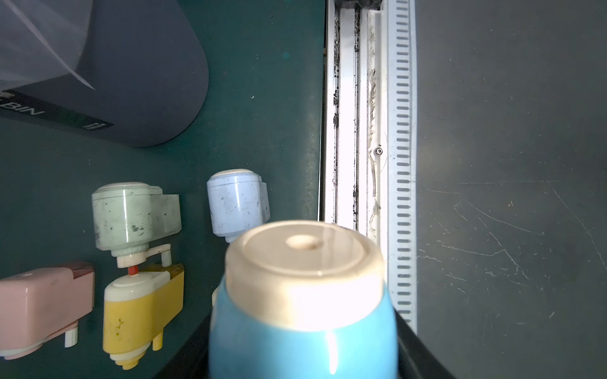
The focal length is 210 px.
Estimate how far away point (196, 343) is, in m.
0.062
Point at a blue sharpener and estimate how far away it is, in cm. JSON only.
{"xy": [302, 288], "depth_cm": 5.4}
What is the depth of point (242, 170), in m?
0.229
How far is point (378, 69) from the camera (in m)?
0.310
